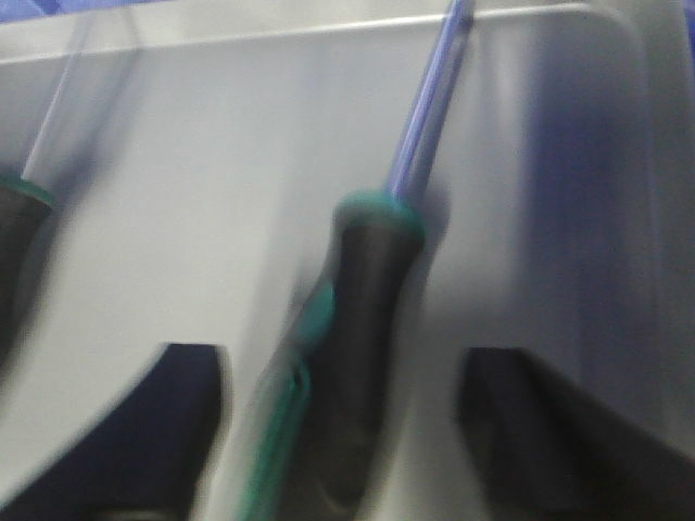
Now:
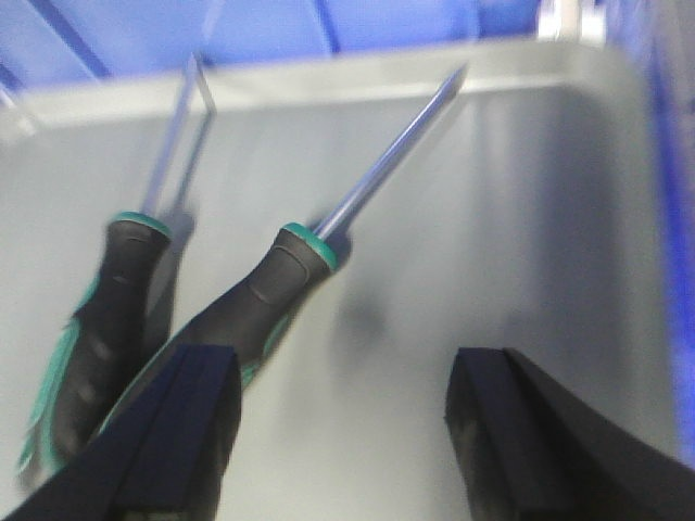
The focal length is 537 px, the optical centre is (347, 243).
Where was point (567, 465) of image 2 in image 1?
on the gripper
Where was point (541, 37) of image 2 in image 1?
out of view
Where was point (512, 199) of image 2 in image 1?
[521, 148]
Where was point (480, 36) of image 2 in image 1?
out of view
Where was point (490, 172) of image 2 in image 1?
[496, 116]
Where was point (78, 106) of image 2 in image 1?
[18, 39]
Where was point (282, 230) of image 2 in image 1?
moved
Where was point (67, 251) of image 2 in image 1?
hidden
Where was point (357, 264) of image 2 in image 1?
hidden
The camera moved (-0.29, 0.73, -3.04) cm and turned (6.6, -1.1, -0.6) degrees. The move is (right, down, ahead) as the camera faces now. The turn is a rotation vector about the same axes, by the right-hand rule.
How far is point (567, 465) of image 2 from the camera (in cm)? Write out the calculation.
In image 1: it moves with the camera, so can't triangulate
Estimated depth ≈ 7.9 cm
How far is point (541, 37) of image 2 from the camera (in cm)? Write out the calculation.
In image 1: out of view, so can't triangulate
Estimated depth ≈ 23.1 cm
